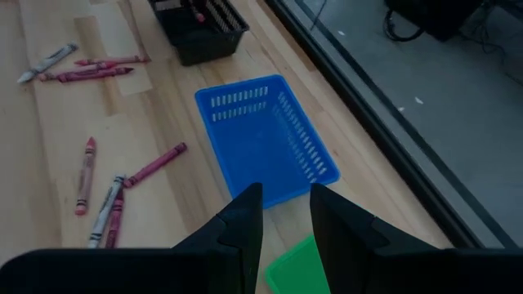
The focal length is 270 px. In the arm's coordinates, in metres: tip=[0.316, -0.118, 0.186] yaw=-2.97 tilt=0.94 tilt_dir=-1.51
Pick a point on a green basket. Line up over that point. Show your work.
Green basket: at (296, 269)
Going straight down, the gripper lands at: (245, 269)
Gap right in the image ≈ 0.050 m
Gap up in the image ≈ 0.000 m
Image right, in the arm's axes = (cos(yaw), sin(yaw)) = (cos(-2.97), sin(-2.97)) = (-0.985, -0.171)
Image up, in the arm's axes = (-sin(yaw), cos(yaw)) = (0.171, -0.985)
Move = gap right × image right + gap up × image up = 0.050 × (-0.985, -0.171) + 0.000 × (0.171, -0.985) = (-0.049, -0.009) m
Target = tip + move = (0.316, -0.118) + (-0.049, -0.009) = (0.267, -0.127) m
Distance to move = √((-0.049)² + (-0.009)²) = 0.050 m
Lined up before moving (within 0.02 m)? 0.050 ≥ 0.02, so no
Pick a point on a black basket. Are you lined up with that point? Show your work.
Black basket: at (200, 29)
Going straight down, the gripper lands at: (245, 269)
Gap right in the image ≈ -0.091 m
Gap up in the image ≈ 0.360 m
Image right, in the arm's axes = (cos(yaw), sin(yaw)) = (cos(-2.97), sin(-2.97)) = (-0.985, -0.171)
Image up, in the arm's axes = (-sin(yaw), cos(yaw)) = (0.171, -0.985)
Move = gap right × image right + gap up × image up = -0.091 × (-0.985, -0.171) + 0.360 × (0.171, -0.985) = (0.151, -0.339) m
Target = tip + move = (0.316, -0.118) + (0.151, -0.339) = (0.467, -0.457) m
Distance to move = √(0.151² + (-0.339)²) = 0.371 m
Lined up (within 0.02 m)? 0.371 ≥ 0.02, so no
